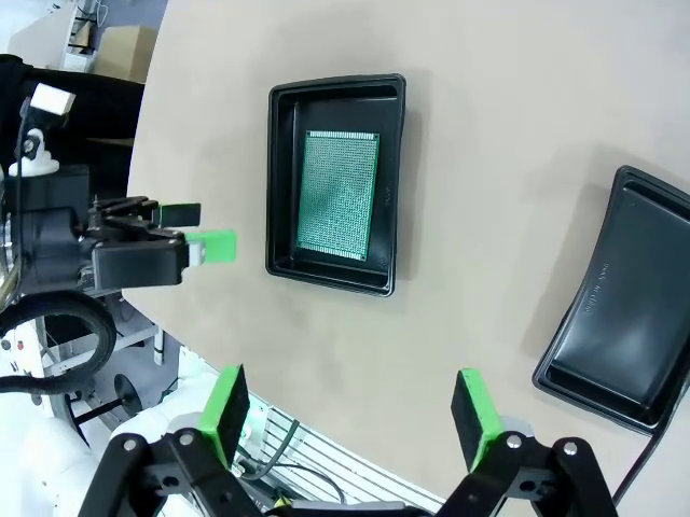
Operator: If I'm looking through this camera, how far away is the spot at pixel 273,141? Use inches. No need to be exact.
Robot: Roughly 14 in.
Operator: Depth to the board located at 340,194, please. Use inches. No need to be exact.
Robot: Roughly 14 in from the viewpoint.
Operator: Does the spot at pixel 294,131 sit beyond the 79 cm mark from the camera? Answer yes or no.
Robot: No.
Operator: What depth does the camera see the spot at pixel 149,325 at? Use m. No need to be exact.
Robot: Looks like 1.97 m.
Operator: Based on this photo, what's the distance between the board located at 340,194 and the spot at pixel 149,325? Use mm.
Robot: Around 1993 mm.
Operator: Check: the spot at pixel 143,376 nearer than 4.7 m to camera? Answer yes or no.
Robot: Yes.
